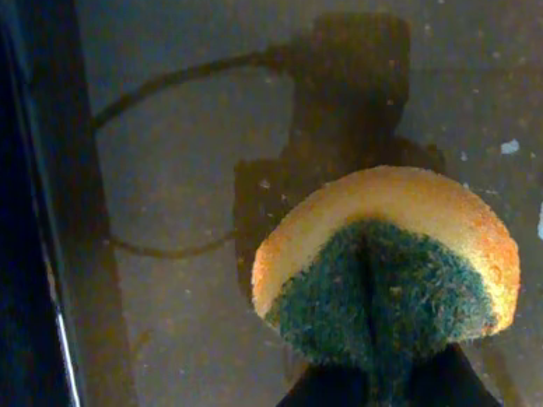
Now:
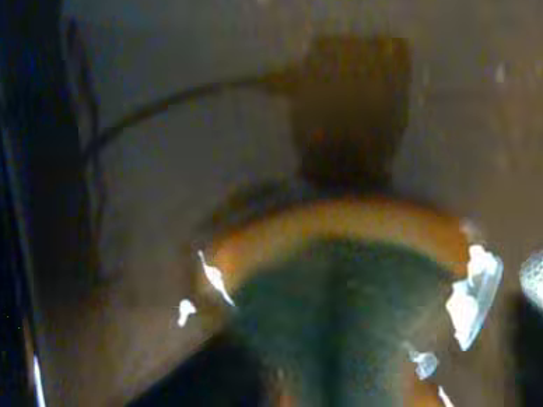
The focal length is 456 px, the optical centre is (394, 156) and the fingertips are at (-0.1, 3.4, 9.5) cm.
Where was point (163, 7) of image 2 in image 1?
out of view
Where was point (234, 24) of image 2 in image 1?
out of view
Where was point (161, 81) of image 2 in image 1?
[167, 55]
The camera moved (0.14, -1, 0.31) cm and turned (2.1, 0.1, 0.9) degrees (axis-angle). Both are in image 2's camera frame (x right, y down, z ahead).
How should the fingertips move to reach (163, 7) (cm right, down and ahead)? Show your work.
Match in image 1: out of view, so can't triangulate
Estimated depth ≈ 9.6 cm
Right of the camera = (x − centre x) × depth / focal length = (163 − 394) × 9.6 / 456 = -4.9 cm
Down from the camera = (y − centre y) × depth / focal length = (7 − 156) × 9.6 / 456 = -3.1 cm
Offset = (right, down, depth) − fingertips = (-4.9, -3.1, 9.6) − (-0.1, 3.4, 9.5) = (-4.8, -6.5, 0.1) cm
Is that point where the fingertips would close? no
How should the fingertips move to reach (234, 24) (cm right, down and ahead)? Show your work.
Match in image 1: out of view, so can't triangulate
Estimated depth ≈ 9.8 cm
Right of the camera = (x − centre x) × depth / focal length = (234 − 394) × 9.8 / 456 = -3.4 cm
Down from the camera = (y − centre y) × depth / focal length = (24 − 156) × 9.8 / 456 = -2.8 cm
Offset = (right, down, depth) − fingertips = (-3.4, -2.8, 9.8) − (-0.1, 3.4, 9.5) = (-3.3, -6.2, 0.3) cm
Is that point where the fingertips would close? no
